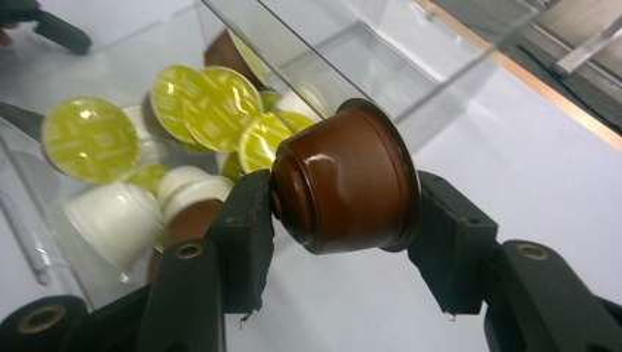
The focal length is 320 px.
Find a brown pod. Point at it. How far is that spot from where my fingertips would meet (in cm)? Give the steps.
Where the fingertips would meet: at (335, 194), depth ≈ 11.2 cm
Brown pod: at (346, 197), depth ≈ 8.3 cm
Ahead = object depth - fingertip depth = 8.3 - 11.2 = -2.9 cm
Right of the fingertips ≈ 0.1 cm
Down from the fingertips ≈ -0.1 cm
Straight-line distance = √(ahead² + right² + down²) = √((-2.9)² + 0.1² + (-0.1)²) = 2.9 cm
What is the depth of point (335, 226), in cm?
8.4
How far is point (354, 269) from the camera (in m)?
0.24
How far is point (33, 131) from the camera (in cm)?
23.6
